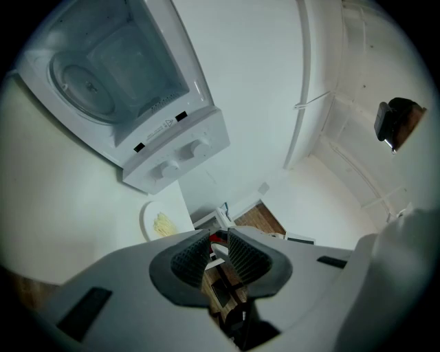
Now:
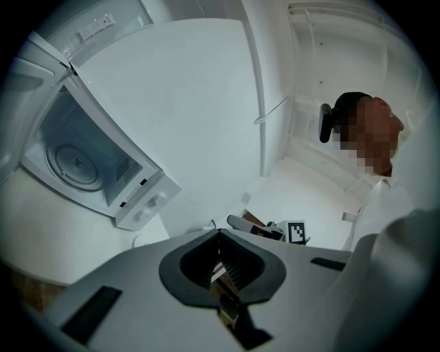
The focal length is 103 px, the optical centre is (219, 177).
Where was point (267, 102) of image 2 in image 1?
[311, 90]
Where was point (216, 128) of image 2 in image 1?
[257, 101]
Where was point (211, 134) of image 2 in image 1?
[250, 105]
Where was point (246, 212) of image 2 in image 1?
[260, 202]
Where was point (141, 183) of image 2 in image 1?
[177, 118]
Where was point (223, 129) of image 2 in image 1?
[264, 104]
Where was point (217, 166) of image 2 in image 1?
[247, 144]
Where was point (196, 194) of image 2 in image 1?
[218, 171]
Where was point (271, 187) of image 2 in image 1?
[291, 183]
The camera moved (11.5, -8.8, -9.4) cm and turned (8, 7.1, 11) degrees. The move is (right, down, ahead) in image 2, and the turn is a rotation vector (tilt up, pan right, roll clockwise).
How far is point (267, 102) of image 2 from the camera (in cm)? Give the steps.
Same point in image 1: (311, 90)
Lens distortion: too large to triangulate
Estimated depth ≈ 101.7 cm
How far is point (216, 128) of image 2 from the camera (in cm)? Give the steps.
Same point in image 1: (257, 101)
Lens distortion: too large to triangulate
Estimated depth ≈ 83.0 cm
